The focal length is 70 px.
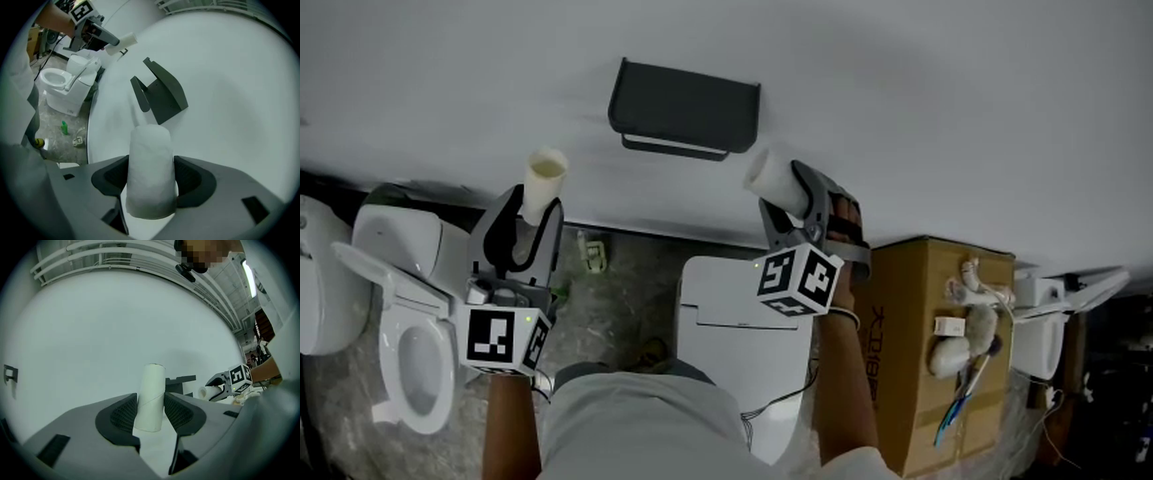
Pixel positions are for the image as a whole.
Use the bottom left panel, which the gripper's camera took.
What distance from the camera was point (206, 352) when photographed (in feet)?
1.612

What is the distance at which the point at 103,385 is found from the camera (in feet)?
0.729

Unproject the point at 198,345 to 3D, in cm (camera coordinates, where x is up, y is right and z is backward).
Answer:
(10.1, 36.8, -47.2)

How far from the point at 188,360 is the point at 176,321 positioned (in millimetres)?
301

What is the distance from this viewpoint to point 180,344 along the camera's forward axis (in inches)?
15.75

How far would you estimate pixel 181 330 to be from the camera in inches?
17.53

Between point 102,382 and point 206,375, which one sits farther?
point 206,375

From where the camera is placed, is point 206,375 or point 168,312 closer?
point 206,375

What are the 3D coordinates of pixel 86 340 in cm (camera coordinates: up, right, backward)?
(8.0, -27.6, -24.0)

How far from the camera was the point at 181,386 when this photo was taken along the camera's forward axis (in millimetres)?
322

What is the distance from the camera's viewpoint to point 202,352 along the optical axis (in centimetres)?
46.7

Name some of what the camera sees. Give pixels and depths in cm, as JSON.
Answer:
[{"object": "bare cardboard tube", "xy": [151, 394], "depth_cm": 9.4}]

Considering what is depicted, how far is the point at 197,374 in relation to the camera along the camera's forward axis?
0.384 metres

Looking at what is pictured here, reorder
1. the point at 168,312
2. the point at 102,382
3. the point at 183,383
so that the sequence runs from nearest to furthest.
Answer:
the point at 102,382, the point at 183,383, the point at 168,312

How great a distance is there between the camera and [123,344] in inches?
11.42

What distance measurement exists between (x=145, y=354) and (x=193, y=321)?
0.589 metres

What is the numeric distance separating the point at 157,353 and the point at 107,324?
28.3 centimetres

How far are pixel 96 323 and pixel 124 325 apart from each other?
0.142 metres
